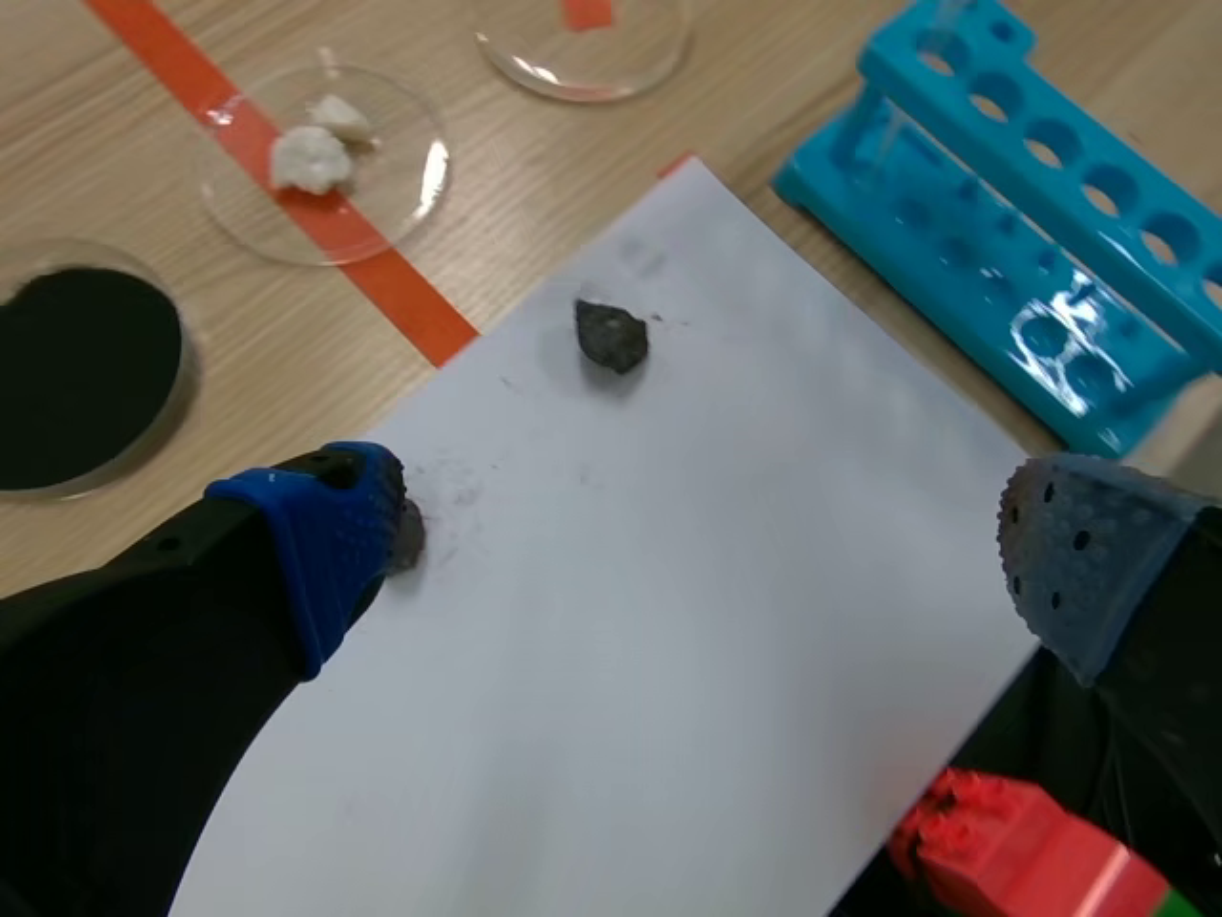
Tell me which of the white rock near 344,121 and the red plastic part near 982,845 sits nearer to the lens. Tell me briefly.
The red plastic part is nearer the lens.

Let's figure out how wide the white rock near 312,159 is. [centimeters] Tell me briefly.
Something like 2.7cm.

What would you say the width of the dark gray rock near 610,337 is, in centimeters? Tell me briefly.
Best guess: 2.5cm.

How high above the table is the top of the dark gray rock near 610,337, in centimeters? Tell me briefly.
Its top is 1.7cm up.

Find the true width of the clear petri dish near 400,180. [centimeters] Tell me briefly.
That'd be about 8.9cm.

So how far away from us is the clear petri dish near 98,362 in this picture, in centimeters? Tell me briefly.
The depth is 24.4cm.

